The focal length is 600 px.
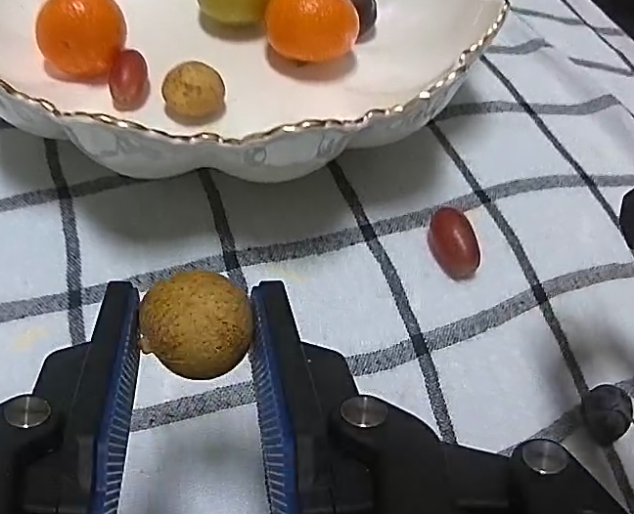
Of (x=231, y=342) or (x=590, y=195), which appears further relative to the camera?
(x=590, y=195)

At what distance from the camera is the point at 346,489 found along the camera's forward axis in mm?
72

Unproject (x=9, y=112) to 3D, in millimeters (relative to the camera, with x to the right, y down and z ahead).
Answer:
(-113, -51, 196)

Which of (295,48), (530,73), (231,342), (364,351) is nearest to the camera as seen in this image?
(231,342)

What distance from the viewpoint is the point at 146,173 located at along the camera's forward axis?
20.8 cm

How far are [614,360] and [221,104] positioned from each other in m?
0.203

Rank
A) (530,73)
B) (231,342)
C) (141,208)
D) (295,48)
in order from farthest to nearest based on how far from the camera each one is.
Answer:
(530,73), (295,48), (141,208), (231,342)

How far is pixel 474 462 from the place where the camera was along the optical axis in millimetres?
77

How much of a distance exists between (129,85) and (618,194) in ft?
0.794

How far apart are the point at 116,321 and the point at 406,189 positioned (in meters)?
0.184

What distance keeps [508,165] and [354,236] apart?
0.295 feet

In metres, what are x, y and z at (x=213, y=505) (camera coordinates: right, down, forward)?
(-0.029, 0.079, 0.177)

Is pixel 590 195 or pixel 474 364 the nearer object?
pixel 474 364

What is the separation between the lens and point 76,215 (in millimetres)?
231

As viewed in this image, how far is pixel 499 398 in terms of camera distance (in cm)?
21.1

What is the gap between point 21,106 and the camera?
0.601 feet

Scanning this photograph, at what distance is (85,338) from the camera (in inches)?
8.02

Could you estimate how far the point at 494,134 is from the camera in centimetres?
28.9

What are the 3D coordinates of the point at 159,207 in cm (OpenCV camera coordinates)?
(-6.4, -2.0, 24.0)

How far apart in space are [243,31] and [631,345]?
245 mm

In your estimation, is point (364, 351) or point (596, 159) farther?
point (596, 159)

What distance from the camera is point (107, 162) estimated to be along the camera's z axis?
0.650ft

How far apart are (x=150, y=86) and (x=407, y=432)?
0.777ft
